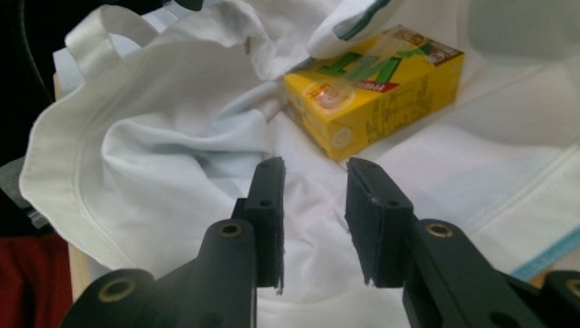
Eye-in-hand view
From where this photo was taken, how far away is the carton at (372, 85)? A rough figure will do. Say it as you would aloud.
one hundred ninety millimetres

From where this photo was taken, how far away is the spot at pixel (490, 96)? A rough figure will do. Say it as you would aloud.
one hundred seventy-seven millimetres

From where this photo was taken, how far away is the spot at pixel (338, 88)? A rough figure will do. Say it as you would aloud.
one hundred ninety-four millimetres

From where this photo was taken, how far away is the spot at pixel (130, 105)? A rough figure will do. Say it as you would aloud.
one hundred eighty-four millimetres

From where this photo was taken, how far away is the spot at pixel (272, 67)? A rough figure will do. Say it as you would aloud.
two hundred twenty-five millimetres

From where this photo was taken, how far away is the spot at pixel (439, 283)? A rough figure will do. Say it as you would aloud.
fifty-three millimetres

